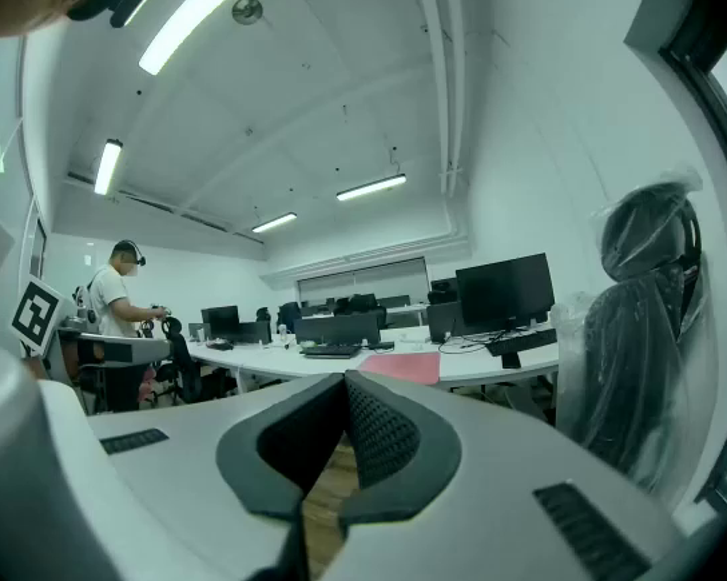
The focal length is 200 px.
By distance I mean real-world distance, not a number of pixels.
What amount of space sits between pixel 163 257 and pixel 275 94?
376.0 cm

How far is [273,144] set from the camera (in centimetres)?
234.3

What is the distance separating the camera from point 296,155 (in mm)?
2698

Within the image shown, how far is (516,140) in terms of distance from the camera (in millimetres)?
1220

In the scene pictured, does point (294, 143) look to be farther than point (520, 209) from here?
Yes

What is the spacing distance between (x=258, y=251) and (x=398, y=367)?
18.639 feet

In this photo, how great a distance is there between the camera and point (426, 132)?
2.542 m

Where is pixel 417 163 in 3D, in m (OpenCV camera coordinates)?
(1.020, -2.281, 3.207)

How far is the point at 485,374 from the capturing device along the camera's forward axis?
78.3 centimetres

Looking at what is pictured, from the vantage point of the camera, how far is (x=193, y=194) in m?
2.786

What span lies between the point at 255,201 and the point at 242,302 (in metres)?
2.560

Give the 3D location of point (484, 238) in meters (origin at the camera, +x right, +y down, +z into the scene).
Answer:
(2.019, -0.828, 3.034)

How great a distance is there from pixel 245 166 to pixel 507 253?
407.8cm

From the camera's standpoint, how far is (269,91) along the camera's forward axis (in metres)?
1.492

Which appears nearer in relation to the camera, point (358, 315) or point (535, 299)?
point (535, 299)

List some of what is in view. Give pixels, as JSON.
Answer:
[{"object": "person", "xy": [120, 307]}]

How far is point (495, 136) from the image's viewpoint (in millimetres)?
1556
